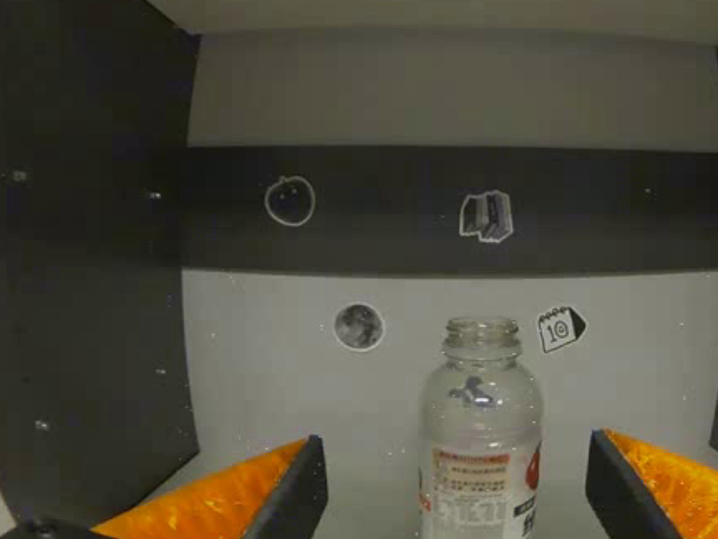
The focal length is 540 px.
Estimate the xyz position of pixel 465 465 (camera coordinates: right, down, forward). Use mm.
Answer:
(44, 102, 223)

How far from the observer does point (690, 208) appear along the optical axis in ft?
1.165

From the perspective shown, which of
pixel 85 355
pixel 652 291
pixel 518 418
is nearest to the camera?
pixel 518 418

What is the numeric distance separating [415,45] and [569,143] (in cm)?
14.9

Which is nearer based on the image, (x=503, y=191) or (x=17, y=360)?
(x=17, y=360)

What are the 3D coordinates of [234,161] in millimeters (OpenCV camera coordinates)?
(-100, -93, 403)

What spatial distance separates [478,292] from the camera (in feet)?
1.265

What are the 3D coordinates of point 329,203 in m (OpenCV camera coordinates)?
(-0.023, -0.056, 0.395)

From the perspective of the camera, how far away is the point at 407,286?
393 millimetres

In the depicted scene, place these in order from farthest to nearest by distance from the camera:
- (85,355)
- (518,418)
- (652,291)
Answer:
(652,291) → (85,355) → (518,418)

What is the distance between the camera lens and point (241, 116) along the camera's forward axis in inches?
15.84

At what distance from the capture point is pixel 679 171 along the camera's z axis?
35.4 centimetres

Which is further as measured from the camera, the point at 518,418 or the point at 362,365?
the point at 362,365

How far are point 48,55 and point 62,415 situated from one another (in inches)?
8.85

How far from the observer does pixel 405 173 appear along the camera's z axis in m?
0.384

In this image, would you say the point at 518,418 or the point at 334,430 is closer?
the point at 518,418

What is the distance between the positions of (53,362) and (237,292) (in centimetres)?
17.5

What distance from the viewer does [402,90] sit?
0.380m

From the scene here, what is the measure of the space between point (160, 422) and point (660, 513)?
0.378 metres

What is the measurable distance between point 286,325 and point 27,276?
8.27 inches

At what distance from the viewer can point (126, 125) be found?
0.330 m

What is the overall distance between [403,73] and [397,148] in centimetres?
6.8

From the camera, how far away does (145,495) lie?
35.2cm
